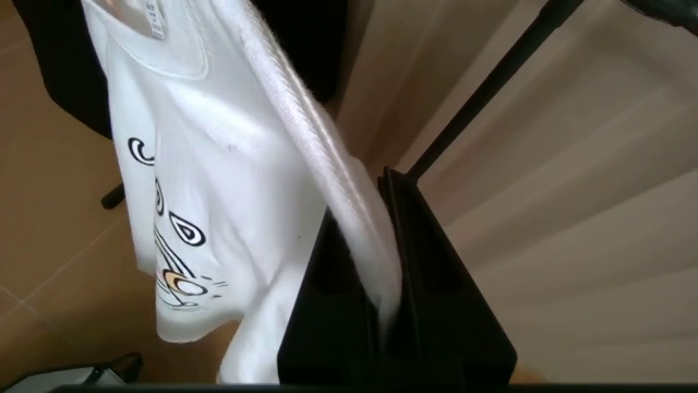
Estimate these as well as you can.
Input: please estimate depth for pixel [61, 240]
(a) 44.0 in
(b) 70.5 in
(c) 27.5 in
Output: a
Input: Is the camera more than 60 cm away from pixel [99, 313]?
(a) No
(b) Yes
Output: b
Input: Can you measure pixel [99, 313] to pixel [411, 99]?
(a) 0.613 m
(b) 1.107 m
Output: b
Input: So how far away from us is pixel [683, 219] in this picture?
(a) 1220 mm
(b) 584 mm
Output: b
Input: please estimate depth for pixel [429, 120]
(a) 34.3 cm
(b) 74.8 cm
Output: b
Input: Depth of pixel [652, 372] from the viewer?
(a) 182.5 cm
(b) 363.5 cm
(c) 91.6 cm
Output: c
